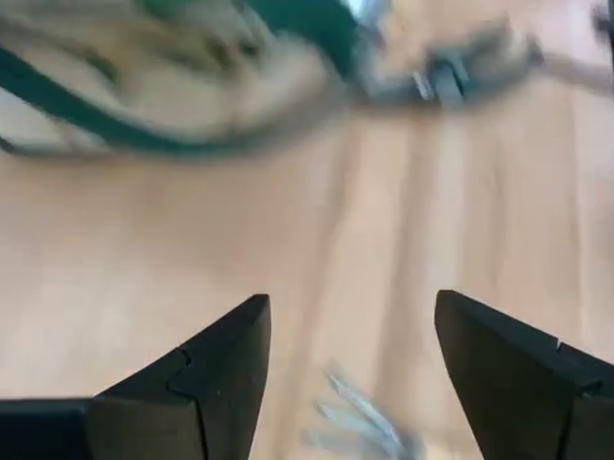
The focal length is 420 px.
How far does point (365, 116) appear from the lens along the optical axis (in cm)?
30.5

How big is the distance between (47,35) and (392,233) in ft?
0.836

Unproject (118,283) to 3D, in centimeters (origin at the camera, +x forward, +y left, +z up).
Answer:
(22.3, 10.2, -2.9)

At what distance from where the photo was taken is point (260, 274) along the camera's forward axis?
0.244 metres

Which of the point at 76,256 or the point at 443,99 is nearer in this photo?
the point at 76,256

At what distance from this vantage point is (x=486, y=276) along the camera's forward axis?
0.282 m

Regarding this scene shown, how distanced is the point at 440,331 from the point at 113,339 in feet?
0.576

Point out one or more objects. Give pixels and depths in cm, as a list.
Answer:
- gardening bag (155, 77): 27.4 cm
- fork (354, 415): 22.8 cm

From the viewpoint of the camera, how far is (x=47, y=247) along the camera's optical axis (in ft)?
0.726

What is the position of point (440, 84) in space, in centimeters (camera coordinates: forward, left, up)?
(31.5, -10.2, 11.1)

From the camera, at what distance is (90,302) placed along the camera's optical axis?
21.7 centimetres

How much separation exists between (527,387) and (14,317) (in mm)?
230

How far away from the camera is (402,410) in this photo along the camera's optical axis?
0.236 metres

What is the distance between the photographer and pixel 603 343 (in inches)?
11.27

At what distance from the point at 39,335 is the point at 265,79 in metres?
0.210

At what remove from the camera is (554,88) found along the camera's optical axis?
36.9cm

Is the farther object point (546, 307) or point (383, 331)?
point (546, 307)

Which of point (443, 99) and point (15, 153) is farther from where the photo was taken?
point (443, 99)
